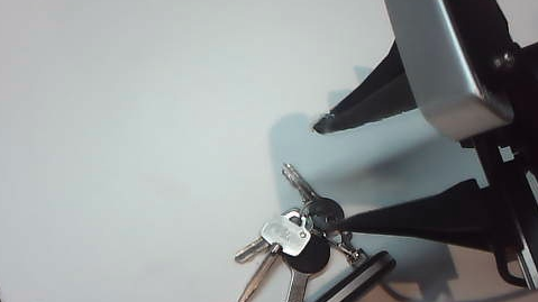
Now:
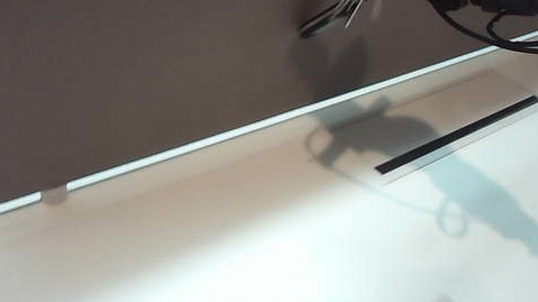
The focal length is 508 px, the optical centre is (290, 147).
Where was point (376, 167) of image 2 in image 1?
out of view
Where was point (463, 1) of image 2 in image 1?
moved
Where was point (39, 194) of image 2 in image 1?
out of view
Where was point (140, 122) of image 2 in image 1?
out of view
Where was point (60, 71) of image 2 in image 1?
out of view
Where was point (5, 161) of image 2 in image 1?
out of view
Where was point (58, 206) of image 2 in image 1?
out of view
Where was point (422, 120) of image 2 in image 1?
out of view
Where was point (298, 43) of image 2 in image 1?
out of view
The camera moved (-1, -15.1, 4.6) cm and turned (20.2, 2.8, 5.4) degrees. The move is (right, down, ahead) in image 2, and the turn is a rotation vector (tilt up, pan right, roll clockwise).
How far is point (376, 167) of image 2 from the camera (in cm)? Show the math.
Match in image 1: out of view, so can't triangulate
Estimated depth ≈ 59.9 cm
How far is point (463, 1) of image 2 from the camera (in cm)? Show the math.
Match in image 1: it moved, so can't triangulate
Estimated depth ≈ 42.2 cm
